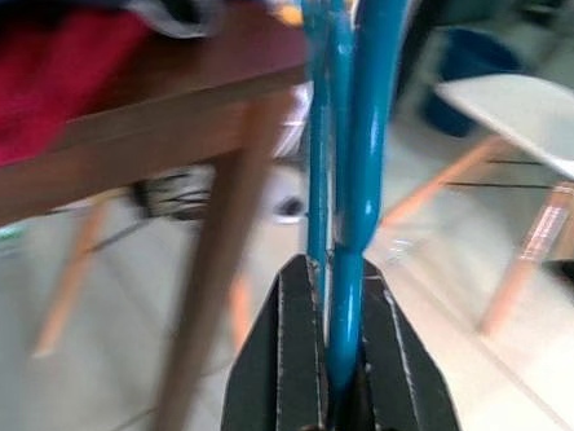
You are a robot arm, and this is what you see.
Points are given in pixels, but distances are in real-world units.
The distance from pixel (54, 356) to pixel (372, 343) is 930 millimeters.
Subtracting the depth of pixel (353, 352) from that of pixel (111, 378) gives 817 millimeters.
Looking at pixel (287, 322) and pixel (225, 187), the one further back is pixel (225, 187).
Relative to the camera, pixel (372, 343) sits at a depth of 77 millimeters.
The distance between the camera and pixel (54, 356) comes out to 890 millimeters.
